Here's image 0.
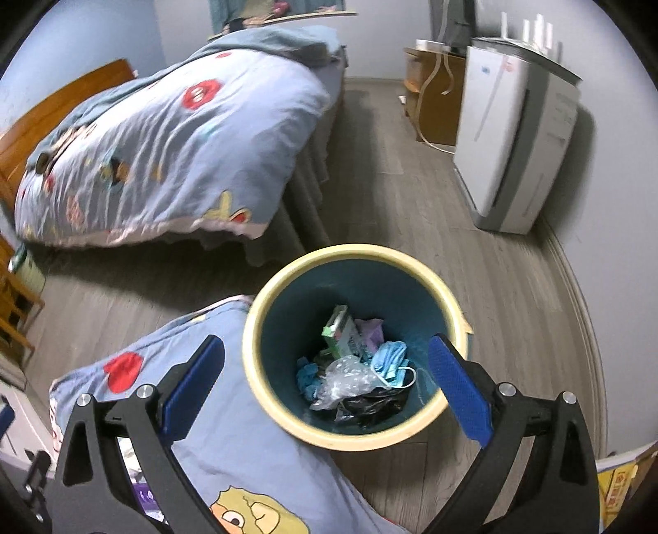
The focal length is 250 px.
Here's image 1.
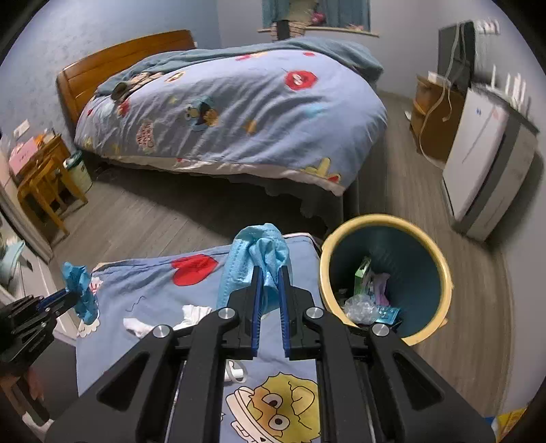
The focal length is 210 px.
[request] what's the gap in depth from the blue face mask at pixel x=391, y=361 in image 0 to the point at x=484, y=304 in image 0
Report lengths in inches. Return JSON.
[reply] {"estimate_in": 6.2}
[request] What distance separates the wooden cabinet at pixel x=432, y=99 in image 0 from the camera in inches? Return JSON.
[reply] {"estimate_in": 36.0}
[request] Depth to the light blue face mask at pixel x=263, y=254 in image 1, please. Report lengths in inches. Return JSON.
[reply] {"estimate_in": 5.0}
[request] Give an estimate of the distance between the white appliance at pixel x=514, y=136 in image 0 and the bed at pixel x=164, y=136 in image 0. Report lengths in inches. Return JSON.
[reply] {"estimate_in": 31.5}
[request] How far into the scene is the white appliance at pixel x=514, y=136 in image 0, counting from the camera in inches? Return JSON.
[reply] {"estimate_in": 17.8}
